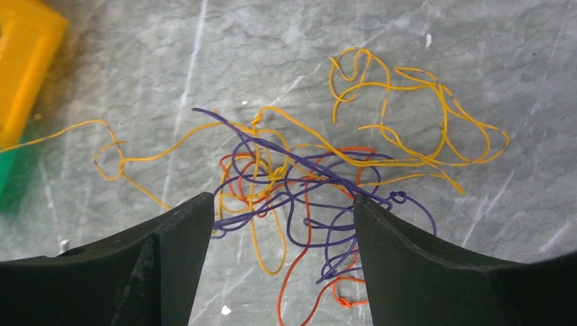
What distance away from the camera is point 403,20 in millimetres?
185

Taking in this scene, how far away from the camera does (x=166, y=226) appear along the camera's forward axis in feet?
0.317

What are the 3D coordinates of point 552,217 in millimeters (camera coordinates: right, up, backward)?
(166, -36, -187)

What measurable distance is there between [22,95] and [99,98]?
0.050m

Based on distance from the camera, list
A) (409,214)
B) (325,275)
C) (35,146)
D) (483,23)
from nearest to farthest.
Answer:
(483,23) < (409,214) < (325,275) < (35,146)

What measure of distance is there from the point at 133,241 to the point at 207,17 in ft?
0.600

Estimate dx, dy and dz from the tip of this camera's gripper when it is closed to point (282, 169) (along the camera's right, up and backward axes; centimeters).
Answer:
(-0.3, 1.3, -7.3)

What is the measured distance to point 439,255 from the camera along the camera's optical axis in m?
0.073

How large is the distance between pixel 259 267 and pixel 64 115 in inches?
8.60

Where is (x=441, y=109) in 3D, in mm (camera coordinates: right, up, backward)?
(95, 34, -190)

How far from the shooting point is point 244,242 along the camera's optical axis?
0.794 ft

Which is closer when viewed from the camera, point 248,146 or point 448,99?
point 448,99

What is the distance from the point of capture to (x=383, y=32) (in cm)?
18.9

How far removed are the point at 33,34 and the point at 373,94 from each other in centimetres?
24.2

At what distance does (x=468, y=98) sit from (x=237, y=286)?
22.7 centimetres

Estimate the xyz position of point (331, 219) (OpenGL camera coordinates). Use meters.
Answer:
(0.028, -0.044, -0.221)

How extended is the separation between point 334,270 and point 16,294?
0.207 m

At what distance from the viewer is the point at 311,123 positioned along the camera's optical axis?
0.691 ft

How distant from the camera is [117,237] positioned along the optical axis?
0.088m

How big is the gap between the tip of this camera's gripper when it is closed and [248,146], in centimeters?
8.7

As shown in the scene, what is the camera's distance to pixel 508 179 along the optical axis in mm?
189

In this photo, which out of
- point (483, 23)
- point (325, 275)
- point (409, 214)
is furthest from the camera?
point (325, 275)

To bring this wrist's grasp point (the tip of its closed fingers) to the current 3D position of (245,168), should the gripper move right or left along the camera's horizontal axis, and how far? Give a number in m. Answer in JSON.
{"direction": "left", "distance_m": 0.032}

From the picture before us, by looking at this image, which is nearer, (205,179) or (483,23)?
(483,23)

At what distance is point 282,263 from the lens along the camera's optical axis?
9.37 inches

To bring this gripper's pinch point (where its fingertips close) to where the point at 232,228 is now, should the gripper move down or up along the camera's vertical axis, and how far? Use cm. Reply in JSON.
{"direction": "down", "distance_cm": 3.6}

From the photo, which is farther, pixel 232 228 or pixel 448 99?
pixel 232 228
